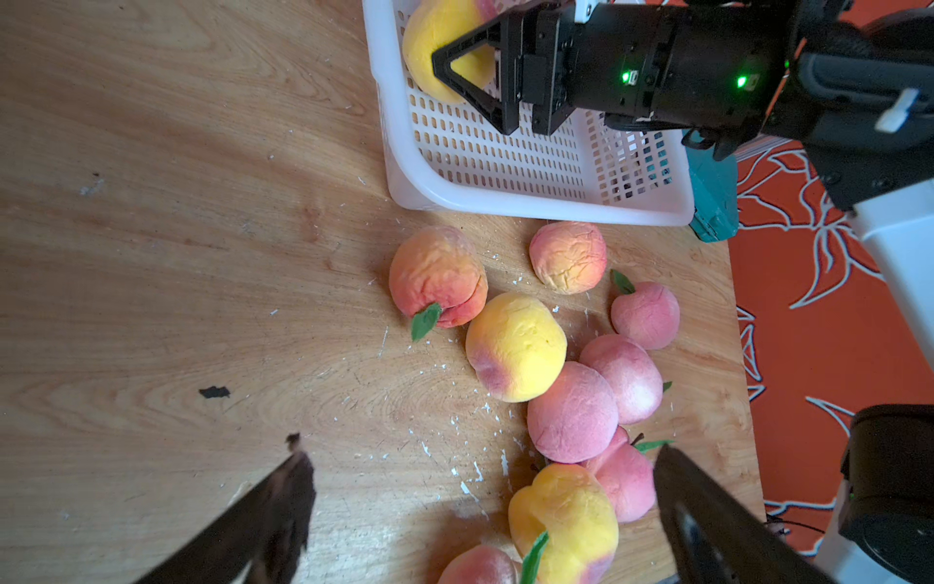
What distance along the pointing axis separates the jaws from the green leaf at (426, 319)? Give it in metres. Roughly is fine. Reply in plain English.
0.13m or so.
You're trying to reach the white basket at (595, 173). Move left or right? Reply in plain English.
From what I can see, right.
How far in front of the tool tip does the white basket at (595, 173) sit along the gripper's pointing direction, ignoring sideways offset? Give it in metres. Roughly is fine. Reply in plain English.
0.37m from the fingertips.
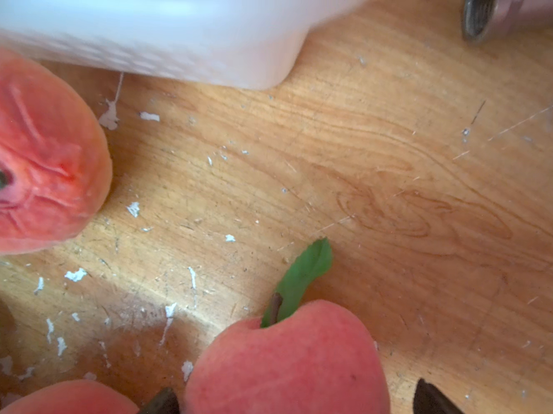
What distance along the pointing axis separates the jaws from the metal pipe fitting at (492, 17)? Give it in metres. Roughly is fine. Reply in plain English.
0.07m or so.
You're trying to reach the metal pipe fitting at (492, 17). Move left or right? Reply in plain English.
From what I can see, right.
